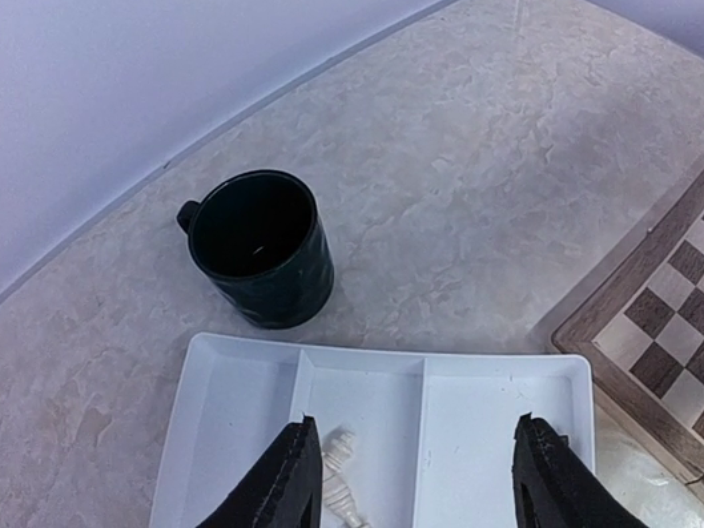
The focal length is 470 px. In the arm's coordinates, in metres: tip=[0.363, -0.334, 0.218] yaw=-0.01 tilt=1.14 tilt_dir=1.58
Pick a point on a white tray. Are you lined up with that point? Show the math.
White tray: at (433, 418)
Spot straight below the gripper: (433, 501)
Gap right in the image ~ 0.001 m
Gap up in the image ~ 0.056 m
Image right, in the arm's axes = (cos(yaw), sin(yaw)) = (cos(-0.01), sin(-0.01)) = (1.000, -0.010)
Image up, in the arm's axes = (-sin(yaw), cos(yaw)) = (0.010, 1.000)
Move = gap right * image right + gap up * image up = 0.001 * (1.000, -0.010) + 0.056 * (0.010, 1.000) = (0.002, 0.056) m
New position = tip + move = (0.363, -0.334) + (0.002, 0.056) = (0.365, -0.278) m
Length of the move = sqrt(0.002**2 + 0.056**2) = 0.056 m
Lined up (within 0.02 m)? 0.056 >= 0.02, so no
